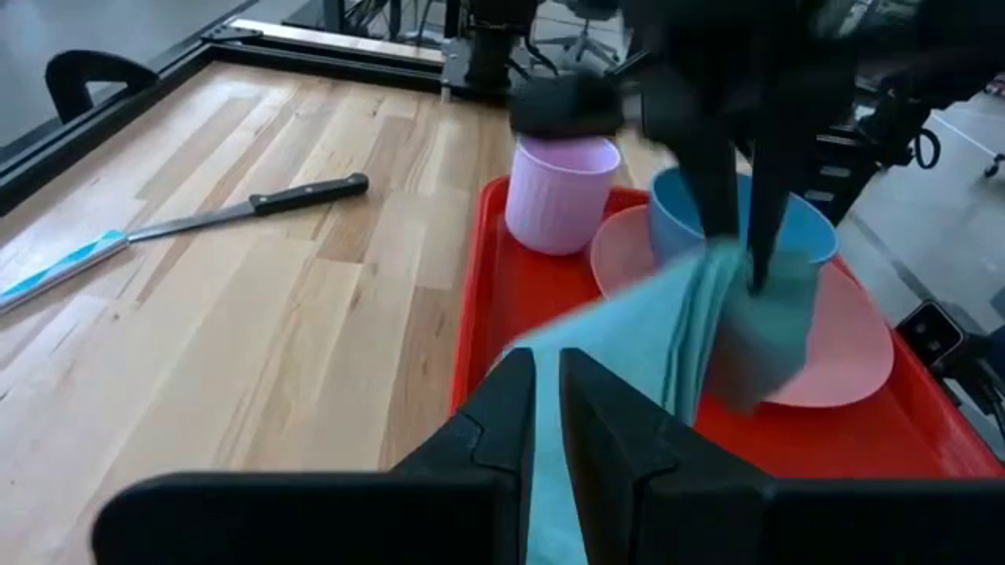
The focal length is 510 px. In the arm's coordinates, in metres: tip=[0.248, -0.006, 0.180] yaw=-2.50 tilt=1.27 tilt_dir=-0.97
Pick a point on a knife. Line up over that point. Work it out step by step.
Knife: at (263, 204)
Spot straight below the gripper: below the picture
Offset right in the picture: about -0.203 m
Offset up in the picture: about 0.316 m
Picture right, in the arm's axes = (cos(yaw), sin(yaw)) = (cos(-2.50), sin(-2.50)) = (-0.801, -0.598)
Picture up, in the arm's axes = (-sin(yaw), cos(yaw)) = (0.598, -0.801)
Move = offset right * picture right + offset up * picture up = -0.203 * (-0.801, -0.598) + 0.316 * (0.598, -0.801) = (0.352, -0.132) m
Goal = tip + move = (0.248, -0.006) + (0.352, -0.132) = (0.600, -0.138) m
Distance to move = sqrt(0.352^2 + (-0.132)^2) = 0.376 m
Lined up before moving (within 0.02 m)? 0.376 >= 0.02, so no
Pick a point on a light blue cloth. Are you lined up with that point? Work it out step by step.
Light blue cloth: at (644, 331)
Spot straight below the gripper: below the picture
Offset right in the picture: about 0.050 m
Offset up in the picture: about 0.071 m
Picture right, in the arm's axes = (cos(yaw), sin(yaw)) = (cos(-2.50), sin(-2.50)) = (-0.801, -0.598)
Picture up, in the arm's axes = (-sin(yaw), cos(yaw)) = (0.598, -0.801)
Move = offset right * picture right + offset up * picture up = 0.050 * (-0.801, -0.598) + 0.071 * (0.598, -0.801) = (0.002, -0.087) m
Goal = tip + move = (0.248, -0.006) + (0.002, -0.087) = (0.250, -0.093) m
Distance to move = sqrt(0.002^2 + (-0.087)^2) = 0.087 m
Lined up (within 0.02 m)? 0.087 >= 0.02, so no
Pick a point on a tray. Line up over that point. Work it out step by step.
Tray: at (899, 433)
Spot straight below the gripper: below the picture
Offset right in the picture: about 0.299 m
Offset up in the picture: about 0.148 m
Picture right, in the arm's axes = (cos(yaw), sin(yaw)) = (cos(-2.50), sin(-2.50)) = (-0.801, -0.598)
Picture up, in the arm's axes = (-sin(yaw), cos(yaw)) = (0.598, -0.801)
Move = offset right * picture right + offset up * picture up = 0.299 * (-0.801, -0.598) + 0.148 * (0.598, -0.801) = (-0.151, -0.297) m
Goal = tip + move = (0.248, -0.006) + (-0.151, -0.297) = (0.097, -0.303) m
Distance to move = sqrt((-0.151)^2 + (-0.297)^2) = 0.333 m
Lined up before moving (within 0.02 m)? 0.333 >= 0.02, so no
